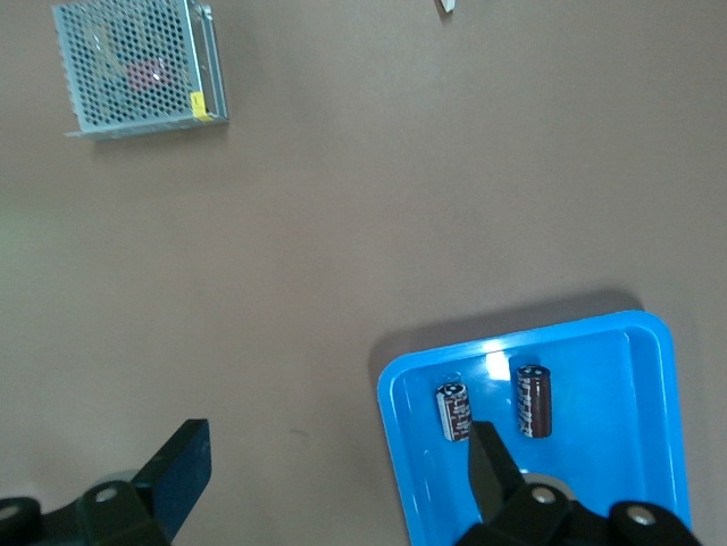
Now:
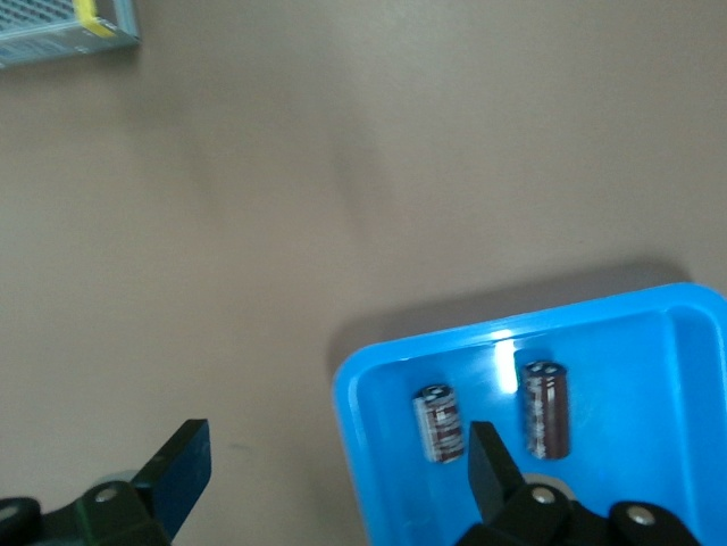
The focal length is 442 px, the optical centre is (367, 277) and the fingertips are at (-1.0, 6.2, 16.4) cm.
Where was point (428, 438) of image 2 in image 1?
[448, 423]
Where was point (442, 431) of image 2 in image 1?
[458, 418]
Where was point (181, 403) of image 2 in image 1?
[251, 398]
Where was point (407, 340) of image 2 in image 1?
[432, 351]
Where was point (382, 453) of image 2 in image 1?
[412, 436]
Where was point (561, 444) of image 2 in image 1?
[545, 427]
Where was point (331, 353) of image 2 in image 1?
[372, 359]
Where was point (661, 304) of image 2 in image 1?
[620, 325]
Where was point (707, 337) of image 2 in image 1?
[652, 351]
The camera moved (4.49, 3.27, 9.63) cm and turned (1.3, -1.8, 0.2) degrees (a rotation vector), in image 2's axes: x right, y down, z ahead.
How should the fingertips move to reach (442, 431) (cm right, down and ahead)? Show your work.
Match in image 1: (458, 418)
Lens distortion: small
With the camera's turn undone = (458, 418) rotated by (-1.3, 1.8, -0.2) degrees = (474, 430)
Shift in x = 474 - 442 = 32 px
Pixels from centre = 474 - 367 = 107 px
Depth = (focal length * move right - pixels from centre * move ahead) / shift = (442 * 4.49 - 107 * 9.63) / 32 = (1984.58 - 1030.41) / 32 = 954.17 / 32 = 29.8 cm
Right of the camera = (x - centre x) * depth / focal length = (442 - 367) * 29.8 / 442 = 5.1 cm
Down from the camera = (y - centre y) * depth / focal length = (431 - 277) * 29.8 / 442 = 10.4 cm
Offset = (right, down, depth) - fingertips = (5.1, 10.4, 29.8) - (-1.0, 6.2, 16.4) = (6.1, 4.2, 13.4) cm
Between the fingers? no
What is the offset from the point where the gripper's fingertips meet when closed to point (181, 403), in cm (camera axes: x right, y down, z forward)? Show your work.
Match in image 1: (251, 398)
Lens distortion: small
With the camera's turn undone = (251, 398) rotated by (-1.3, 1.8, -0.2) degrees = (265, 408)
Shift in x = 265 - 181 = 84 px
Pixels from centre = 265 - 367 = -102 px
Depth = (focal length * move right - pixels from centre * move ahead) / shift = (442 * 4.49 - (-102) * 9.63) / 84 = (1984.58 - (-982.26)) / 84 = 2966.84 / 84 = 35.3 cm
Right of the camera = (x - centre x) * depth / focal length = (181 - 367) * 35.3 / 442 = -14.9 cm
Down from the camera = (y - centre y) * depth / focal length = (403 - 277) * 35.3 / 442 = 10.1 cm
Offset = (right, down, depth) - fingertips = (-14.9, 10.1, 35.3) - (-1.0, 6.2, 16.4) = (-13.9, 3.9, 18.9) cm
Between the fingers? no
